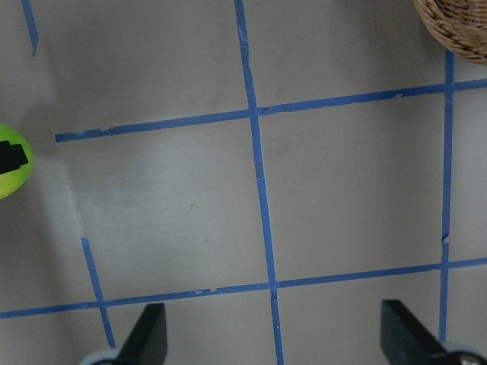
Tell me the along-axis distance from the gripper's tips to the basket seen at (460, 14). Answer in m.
Approx. 0.25 m
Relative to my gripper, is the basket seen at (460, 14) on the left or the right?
Right
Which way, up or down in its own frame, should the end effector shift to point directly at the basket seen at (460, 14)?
Up
